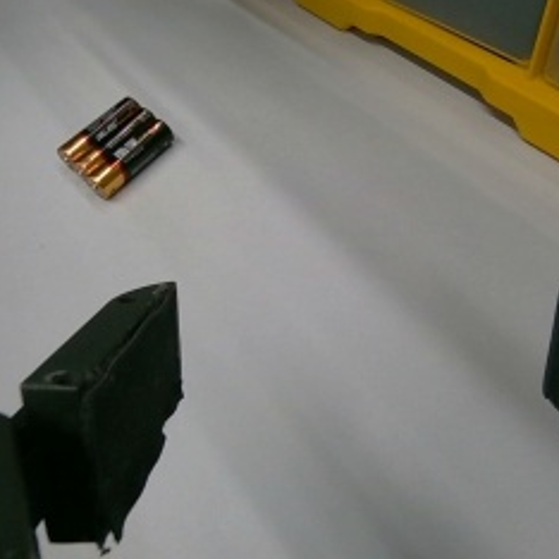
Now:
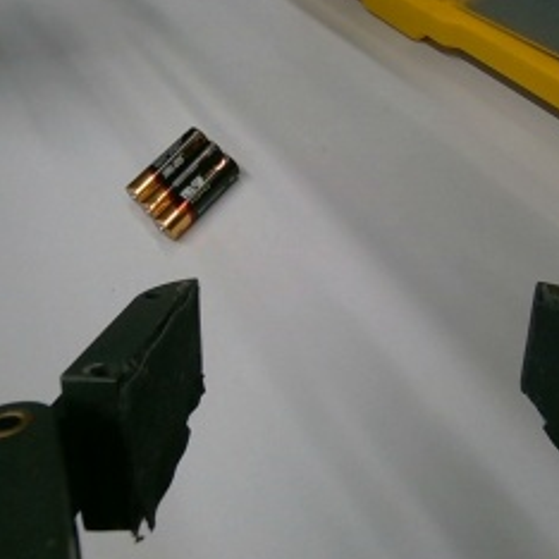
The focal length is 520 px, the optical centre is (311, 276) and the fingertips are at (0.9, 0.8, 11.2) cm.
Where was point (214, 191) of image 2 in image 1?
[148, 154]
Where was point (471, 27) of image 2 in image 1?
[392, 14]
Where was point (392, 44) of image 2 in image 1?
[321, 33]
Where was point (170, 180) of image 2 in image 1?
[103, 142]
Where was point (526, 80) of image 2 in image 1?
[440, 59]
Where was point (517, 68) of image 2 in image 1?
[431, 48]
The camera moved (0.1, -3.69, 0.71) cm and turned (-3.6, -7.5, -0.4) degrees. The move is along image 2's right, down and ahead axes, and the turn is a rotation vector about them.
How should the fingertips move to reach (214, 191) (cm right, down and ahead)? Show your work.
Match in image 1: (148, 154)
Lens distortion: small
Corrected for the turn = (148, 154) rotated by (3.6, 7.5, 0.4) degrees = (219, 122)
Disparity in y = 122 - 191 = -69 px
Pixels from centre = 122 - 276 = -154 px
Depth = (focal length * move down - pixels from centre * move ahead) / disparity = (520 * (-3.69) - (-154) * 0.71) / (-69) = (-1918.8 - (-109.34)) / (-69) = -1809.46 / (-69) = 26.2 cm
Right of the camera = (x - centre x) * depth / focal length = (214 - 311) * 26.2 / 520 = -4.9 cm
Down from the camera = (y - centre y) * depth / focal length = (191 - 276) * 26.2 / 520 = -4.3 cm
Offset = (right, down, depth) - fingertips = (-4.9, -4.3, 26.2) - (0.9, 0.8, 11.2) = (-5.8, -5.1, 15.0) cm
Is that point where the fingertips would close? no
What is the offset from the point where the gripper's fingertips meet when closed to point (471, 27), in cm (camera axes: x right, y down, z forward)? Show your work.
Match in image 1: (392, 14)
Lens distortion: small
Corrected for the turn = (392, 14) rotated by (3.6, 7.5, 0.4) degrees = (470, -36)
Disparity in y = -36 - 27 = -63 px
Pixels from centre = -36 - 276 = -312 px
Depth = (focal length * move down - pixels from centre * move ahead) / disparity = (520 * (-3.69) - (-312) * 0.71) / (-63) = (-1918.8 - (-221.52)) / (-63) = -1697.28 / (-63) = 26.9 cm
Right of the camera: about 8.4 cm
Down from the camera: about -13.1 cm
Offset = (right, down, depth) - fingertips = (8.4, -13.1, 26.9) - (0.9, 0.8, 11.2) = (7.5, -13.9, 15.7) cm
Is that point where the fingertips would close? no
